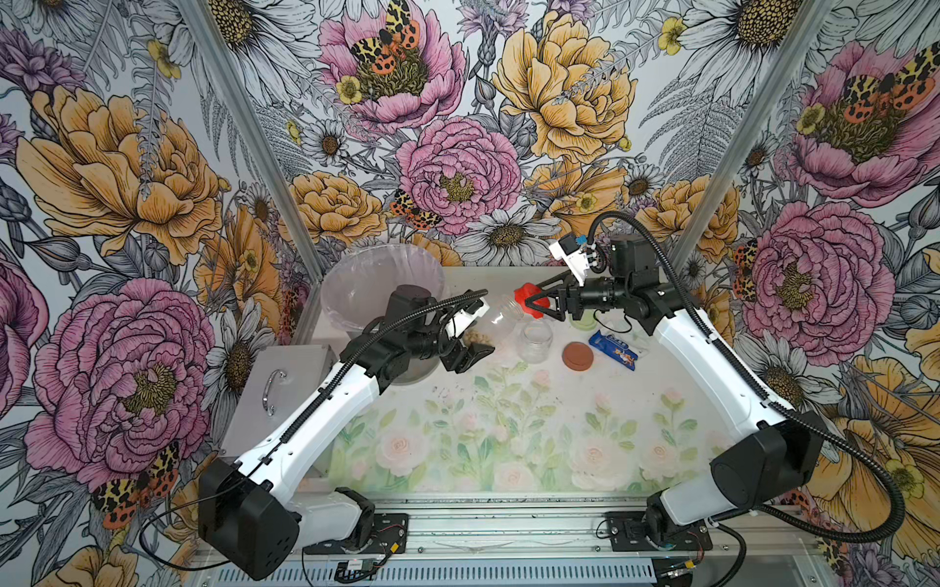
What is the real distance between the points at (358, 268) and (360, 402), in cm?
45.8
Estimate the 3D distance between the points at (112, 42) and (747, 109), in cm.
124.3
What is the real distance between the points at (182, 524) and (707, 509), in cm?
92.0
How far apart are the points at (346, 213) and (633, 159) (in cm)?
82.2
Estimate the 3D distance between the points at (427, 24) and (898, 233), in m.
0.92
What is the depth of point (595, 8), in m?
0.74
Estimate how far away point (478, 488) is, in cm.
81.4
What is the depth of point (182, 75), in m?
0.71
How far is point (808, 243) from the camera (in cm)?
76.3
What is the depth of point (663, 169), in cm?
100.6
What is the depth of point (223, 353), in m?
0.82
